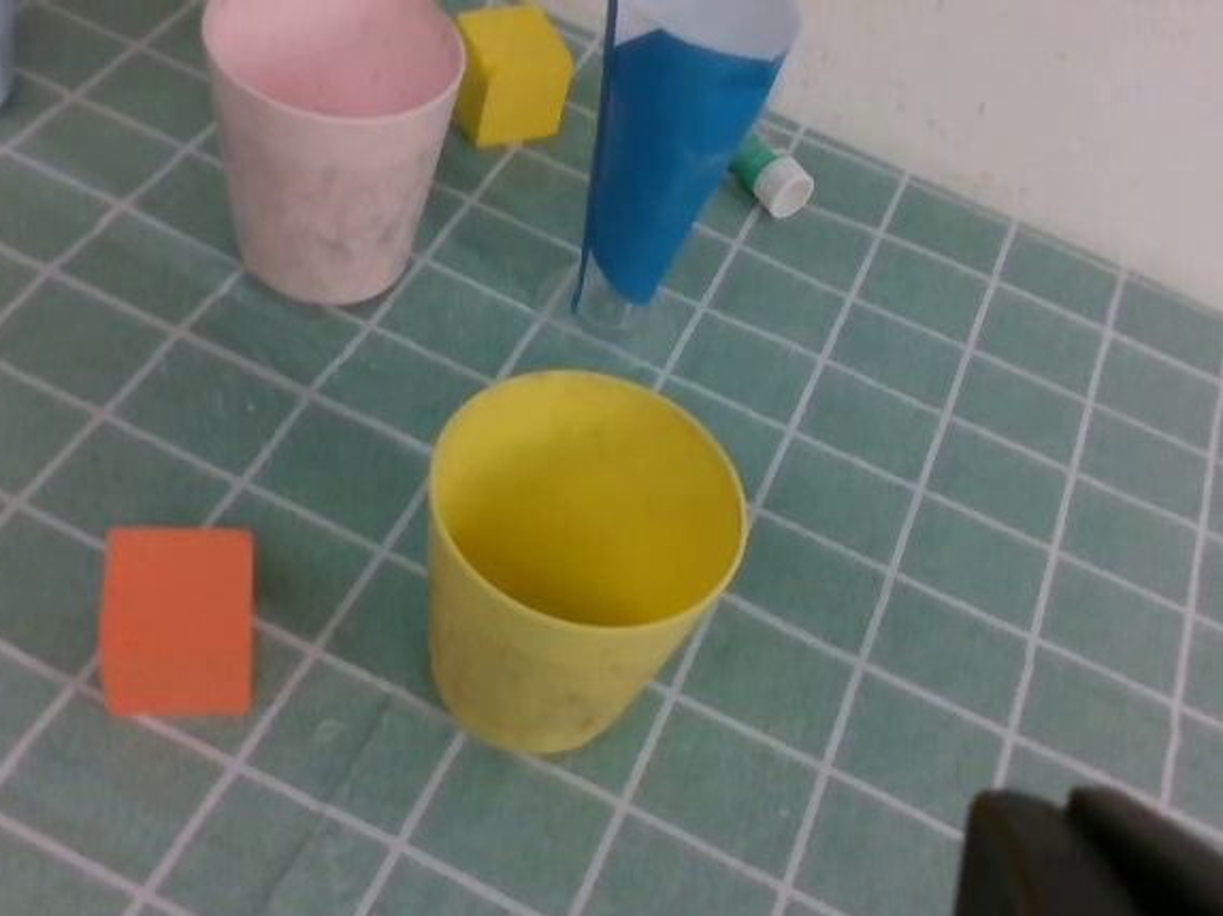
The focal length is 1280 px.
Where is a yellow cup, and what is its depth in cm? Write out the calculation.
Location: (586, 510)
Edge pixels: (588, 373), (588, 740)
Span in the image = 740 - 373 = 367 px
Real span ≈ 9.9 cm
Distance = focal length * real span / span in the image = 1280 * 9.9 / 367 = 34.5 cm
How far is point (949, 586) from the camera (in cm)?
43.0
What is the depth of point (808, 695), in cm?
39.2
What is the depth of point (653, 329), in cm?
47.5
